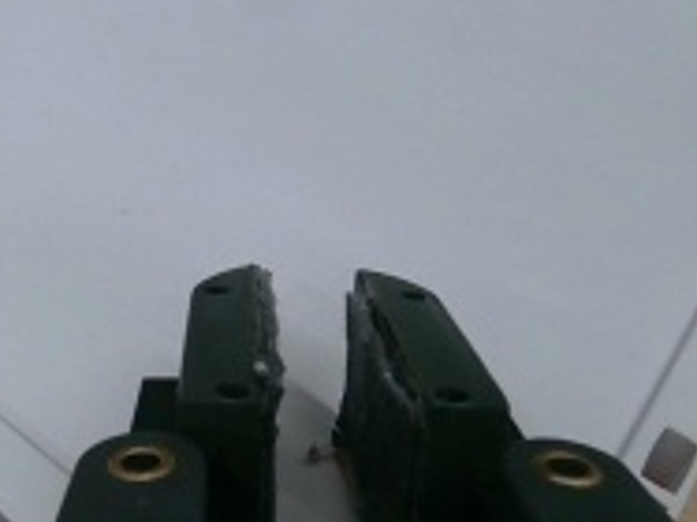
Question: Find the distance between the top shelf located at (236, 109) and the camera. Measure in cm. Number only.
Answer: 16.4

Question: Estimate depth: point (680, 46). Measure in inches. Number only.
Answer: 7.8

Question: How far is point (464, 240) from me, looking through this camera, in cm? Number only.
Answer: 14.8

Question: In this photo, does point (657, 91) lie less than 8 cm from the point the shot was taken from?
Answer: no

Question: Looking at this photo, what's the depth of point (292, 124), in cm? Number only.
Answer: 16.3

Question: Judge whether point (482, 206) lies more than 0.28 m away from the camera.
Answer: no

